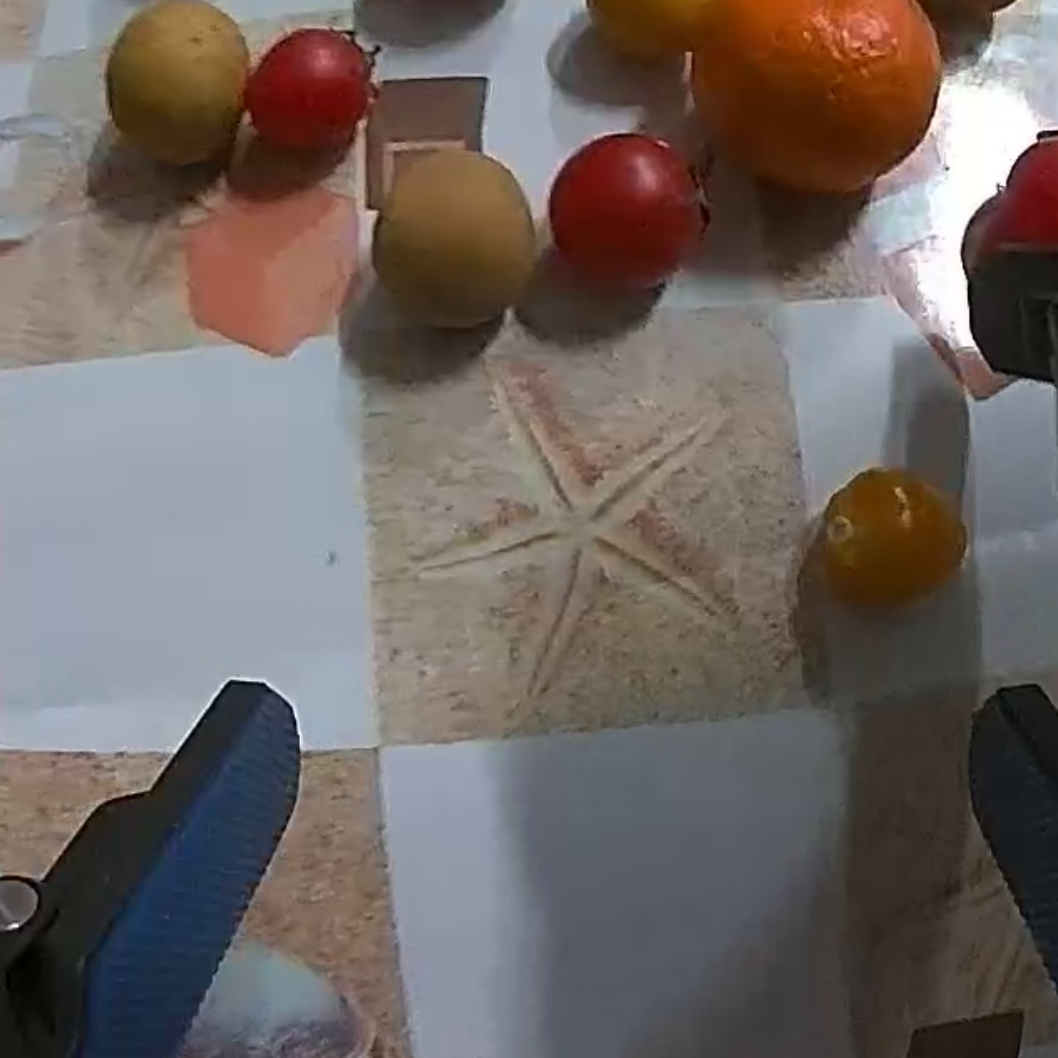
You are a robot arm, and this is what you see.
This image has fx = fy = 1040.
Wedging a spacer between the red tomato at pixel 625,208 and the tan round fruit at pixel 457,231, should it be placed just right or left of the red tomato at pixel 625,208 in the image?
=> left
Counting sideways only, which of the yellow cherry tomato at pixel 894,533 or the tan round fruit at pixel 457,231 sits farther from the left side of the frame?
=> the yellow cherry tomato
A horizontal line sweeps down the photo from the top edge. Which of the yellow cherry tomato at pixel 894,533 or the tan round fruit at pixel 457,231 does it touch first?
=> the tan round fruit
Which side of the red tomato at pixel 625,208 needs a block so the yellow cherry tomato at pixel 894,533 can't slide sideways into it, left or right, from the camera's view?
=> right
